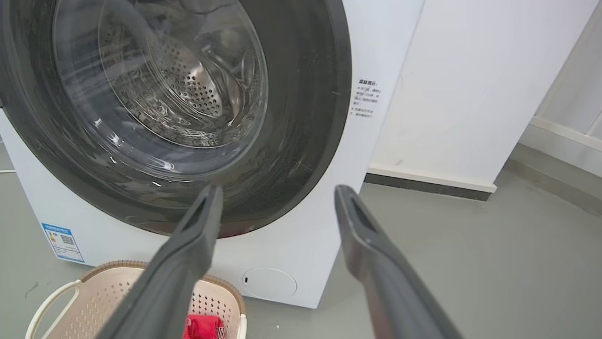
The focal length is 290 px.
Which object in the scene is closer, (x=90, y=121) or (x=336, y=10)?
(x=336, y=10)

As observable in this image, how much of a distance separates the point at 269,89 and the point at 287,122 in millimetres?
46

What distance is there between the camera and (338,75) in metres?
0.308

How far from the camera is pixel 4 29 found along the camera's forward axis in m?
0.320

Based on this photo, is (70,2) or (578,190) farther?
(578,190)

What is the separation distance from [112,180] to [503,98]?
1.100 meters

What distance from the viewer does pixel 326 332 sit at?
23.87 inches

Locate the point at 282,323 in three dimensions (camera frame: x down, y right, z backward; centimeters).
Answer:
(33.2, -4.0, -60.7)

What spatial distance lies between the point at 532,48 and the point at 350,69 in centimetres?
87.3

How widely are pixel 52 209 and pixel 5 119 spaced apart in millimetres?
193

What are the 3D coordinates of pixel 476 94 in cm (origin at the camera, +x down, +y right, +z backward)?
(-23.7, 55.0, -95.2)

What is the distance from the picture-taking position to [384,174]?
1.125m

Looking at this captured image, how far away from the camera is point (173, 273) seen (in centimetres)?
7.4

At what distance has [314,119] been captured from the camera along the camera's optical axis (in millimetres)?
341

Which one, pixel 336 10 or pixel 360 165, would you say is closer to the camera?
pixel 336 10

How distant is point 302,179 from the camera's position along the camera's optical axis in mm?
380

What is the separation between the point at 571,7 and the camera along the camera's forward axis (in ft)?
2.666

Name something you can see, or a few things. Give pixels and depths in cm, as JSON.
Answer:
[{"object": "laundry basket", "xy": [78, 319], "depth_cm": 44.5}]
